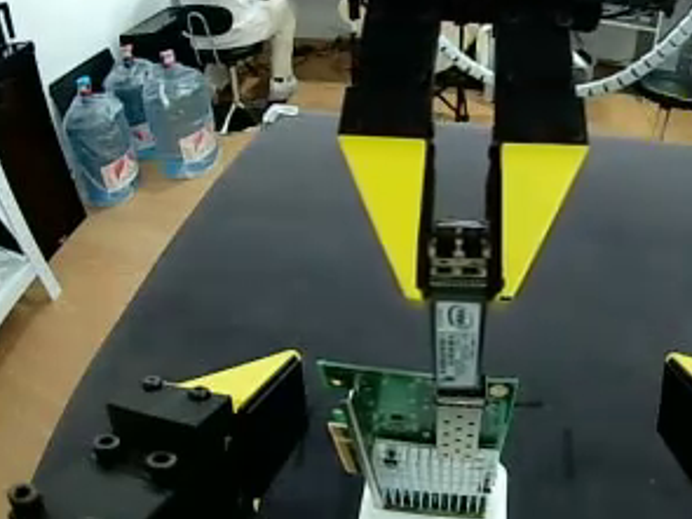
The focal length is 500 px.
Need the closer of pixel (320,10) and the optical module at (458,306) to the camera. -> The optical module at (458,306).
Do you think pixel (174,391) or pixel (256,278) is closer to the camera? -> Pixel (174,391).
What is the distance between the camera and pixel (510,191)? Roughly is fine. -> ~5 in.
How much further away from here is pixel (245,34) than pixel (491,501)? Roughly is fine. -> ~67 in.
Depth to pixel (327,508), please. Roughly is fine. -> ~10 in.
